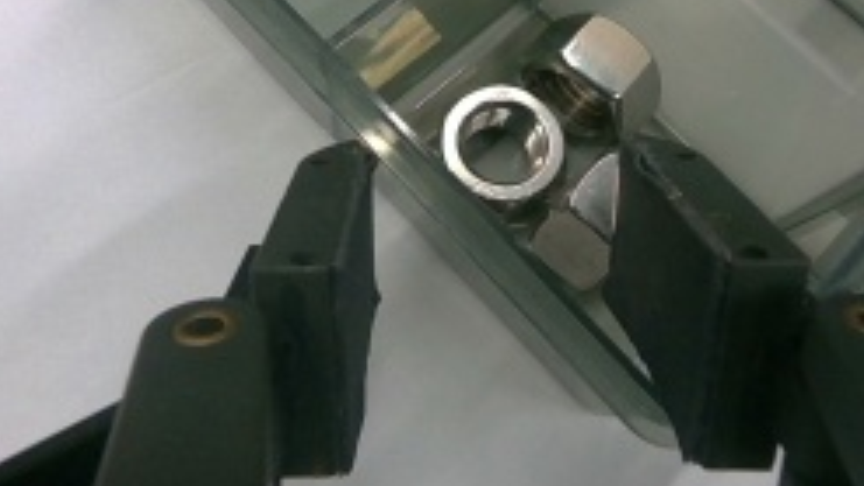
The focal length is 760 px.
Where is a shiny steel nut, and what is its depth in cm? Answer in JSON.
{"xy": [589, 68], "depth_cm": 12.1}
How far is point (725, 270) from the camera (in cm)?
6.7
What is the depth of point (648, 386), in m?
0.075
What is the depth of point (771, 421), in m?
0.071
